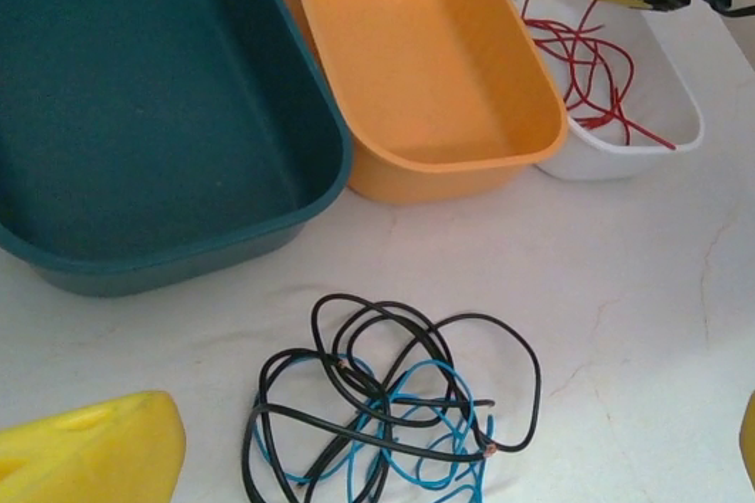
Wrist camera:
Query: Please find the distance between the teal bin @ (174, 137) and the gripper's fingertips. (in inches) Number only.
Result: 11.6
Query: How far must I push the gripper forward so the fingertips line up with the orange bin @ (442, 87)? (in inches) Number only.
Result: 14.4
Query: gripper has to go left to reach the orange bin @ (442, 87)? Reply YES or NO.
Result: YES
